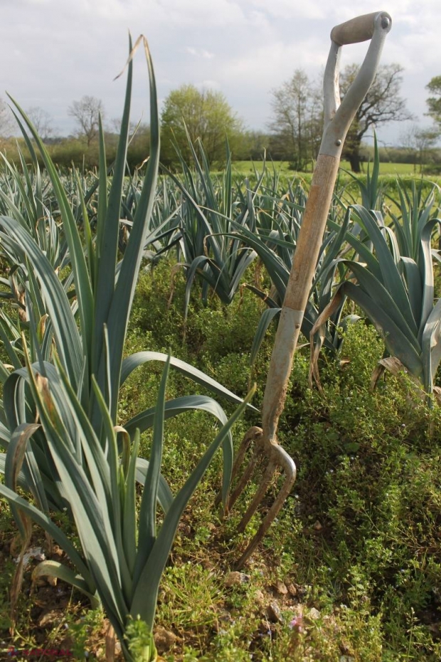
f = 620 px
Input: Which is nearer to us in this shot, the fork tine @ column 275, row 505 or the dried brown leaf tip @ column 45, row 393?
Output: the dried brown leaf tip
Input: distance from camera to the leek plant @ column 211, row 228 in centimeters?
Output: 209.5 cm
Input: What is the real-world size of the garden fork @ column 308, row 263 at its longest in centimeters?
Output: 93.1 cm
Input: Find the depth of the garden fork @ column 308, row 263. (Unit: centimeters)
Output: 103.2 cm
